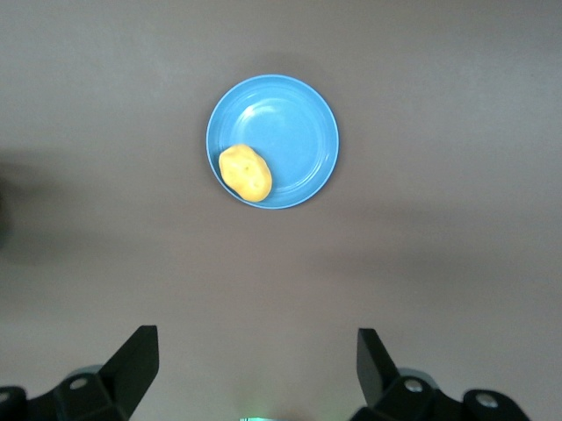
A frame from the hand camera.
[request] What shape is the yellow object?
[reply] It is a lumpy, rounded oval.
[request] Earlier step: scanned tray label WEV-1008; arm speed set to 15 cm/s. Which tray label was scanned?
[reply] WEV-1008
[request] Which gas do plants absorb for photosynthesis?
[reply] Carbon dioxide
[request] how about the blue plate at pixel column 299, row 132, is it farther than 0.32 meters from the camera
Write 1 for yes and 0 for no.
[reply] 1
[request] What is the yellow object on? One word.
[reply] Plate
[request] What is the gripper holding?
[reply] The black gripper parts in view aren't holding anything.
